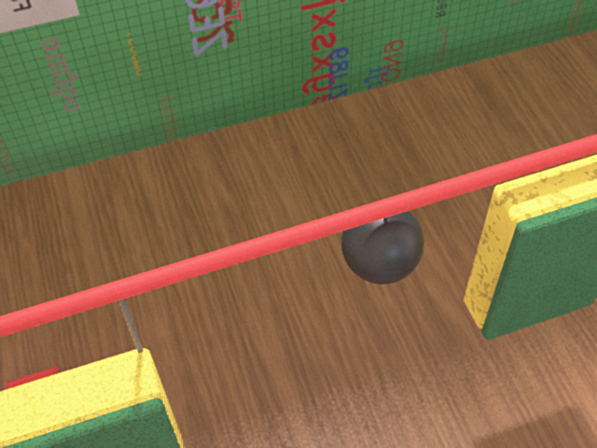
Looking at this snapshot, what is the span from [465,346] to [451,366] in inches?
0.66

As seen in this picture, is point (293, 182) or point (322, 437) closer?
point (322, 437)

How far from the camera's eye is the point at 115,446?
34.3cm

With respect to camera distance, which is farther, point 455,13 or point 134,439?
point 455,13

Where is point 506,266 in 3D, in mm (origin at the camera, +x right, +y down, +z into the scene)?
(91, 19, 358)

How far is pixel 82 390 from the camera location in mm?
336

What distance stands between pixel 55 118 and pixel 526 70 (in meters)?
0.36

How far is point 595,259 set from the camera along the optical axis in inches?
14.83

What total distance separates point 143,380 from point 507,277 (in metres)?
0.16

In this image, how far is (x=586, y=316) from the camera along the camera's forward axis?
0.51 metres

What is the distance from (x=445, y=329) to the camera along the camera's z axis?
50.6 cm

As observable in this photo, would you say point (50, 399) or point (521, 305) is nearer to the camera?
point (50, 399)

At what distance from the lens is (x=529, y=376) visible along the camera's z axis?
0.49m

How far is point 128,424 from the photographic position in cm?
33.1

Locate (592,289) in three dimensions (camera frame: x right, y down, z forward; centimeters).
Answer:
(14.6, 3.3, 40.4)

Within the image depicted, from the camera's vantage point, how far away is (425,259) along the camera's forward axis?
0.54 meters

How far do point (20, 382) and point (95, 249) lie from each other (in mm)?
105
